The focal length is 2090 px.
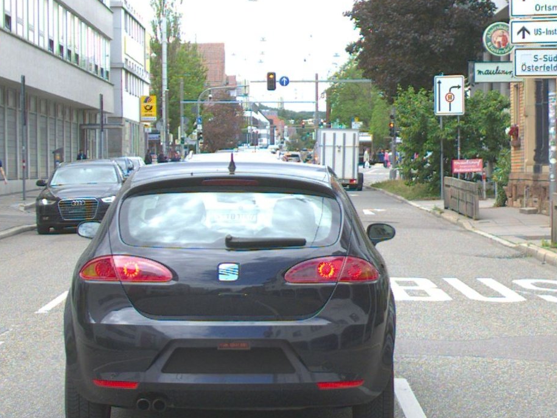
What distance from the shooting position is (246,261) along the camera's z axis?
10.1m

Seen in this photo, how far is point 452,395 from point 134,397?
3.50 m

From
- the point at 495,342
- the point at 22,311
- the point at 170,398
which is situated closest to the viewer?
the point at 170,398

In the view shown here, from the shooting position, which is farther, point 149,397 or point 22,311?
point 22,311

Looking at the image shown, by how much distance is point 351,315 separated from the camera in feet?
33.3

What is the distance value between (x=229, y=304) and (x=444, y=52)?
60.0 meters

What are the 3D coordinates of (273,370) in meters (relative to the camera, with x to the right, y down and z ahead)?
(-0.03, 0.78, 10.07)

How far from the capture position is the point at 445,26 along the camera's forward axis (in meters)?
70.0

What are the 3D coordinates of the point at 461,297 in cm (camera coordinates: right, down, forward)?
(191, 91, 2169)

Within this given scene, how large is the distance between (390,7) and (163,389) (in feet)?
207

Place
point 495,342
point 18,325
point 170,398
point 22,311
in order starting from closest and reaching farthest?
point 170,398, point 495,342, point 18,325, point 22,311

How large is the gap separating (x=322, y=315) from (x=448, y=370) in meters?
4.52

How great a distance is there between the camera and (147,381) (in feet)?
33.2

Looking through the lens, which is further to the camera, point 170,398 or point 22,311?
point 22,311

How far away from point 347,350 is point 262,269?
22.6 inches

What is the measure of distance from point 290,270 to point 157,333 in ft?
2.36

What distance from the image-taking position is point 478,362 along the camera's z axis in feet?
49.8

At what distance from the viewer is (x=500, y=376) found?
14216 millimetres

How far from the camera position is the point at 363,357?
33.3ft

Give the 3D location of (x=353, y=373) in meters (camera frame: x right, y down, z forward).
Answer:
(0.36, 0.79, 10.06)

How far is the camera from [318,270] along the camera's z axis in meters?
10.0

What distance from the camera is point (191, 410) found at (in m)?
10.1
